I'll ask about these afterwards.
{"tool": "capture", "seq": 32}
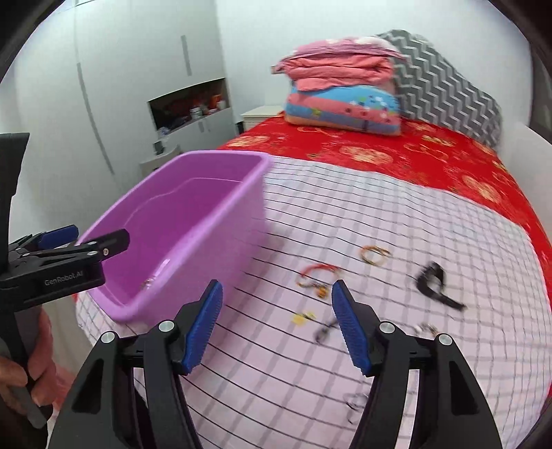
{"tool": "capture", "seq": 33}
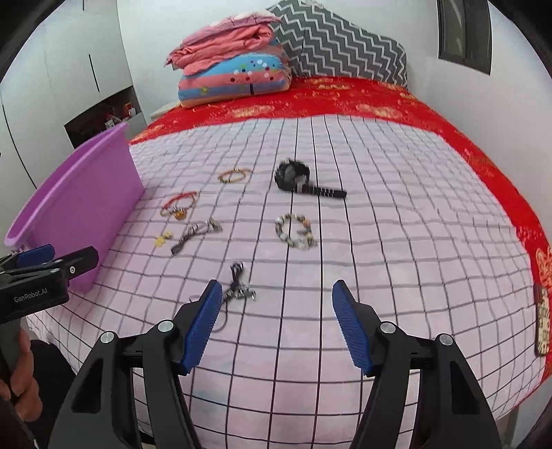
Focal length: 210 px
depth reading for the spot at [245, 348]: 0.215 m.
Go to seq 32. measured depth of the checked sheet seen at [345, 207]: 0.535 m.
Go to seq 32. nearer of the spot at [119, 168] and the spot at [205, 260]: The spot at [205, 260].
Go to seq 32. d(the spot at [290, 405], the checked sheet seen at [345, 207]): 0.467 m.
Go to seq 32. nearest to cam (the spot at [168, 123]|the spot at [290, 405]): The spot at [290, 405].
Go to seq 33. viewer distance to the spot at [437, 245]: 0.266 m.
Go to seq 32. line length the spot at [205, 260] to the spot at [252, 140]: 0.870 m.
